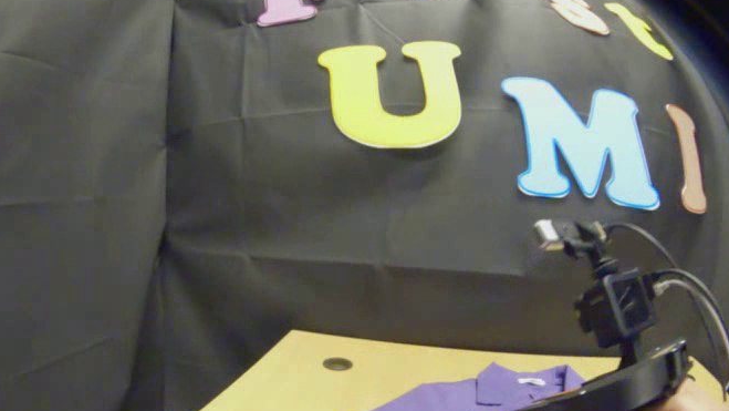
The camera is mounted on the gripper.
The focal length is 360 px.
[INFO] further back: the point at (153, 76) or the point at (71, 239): the point at (153, 76)
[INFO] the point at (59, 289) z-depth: 58 centimeters
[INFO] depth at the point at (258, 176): 91 centimeters
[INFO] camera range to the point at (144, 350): 83 centimeters
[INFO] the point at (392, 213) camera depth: 82 centimeters
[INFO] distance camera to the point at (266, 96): 93 centimeters
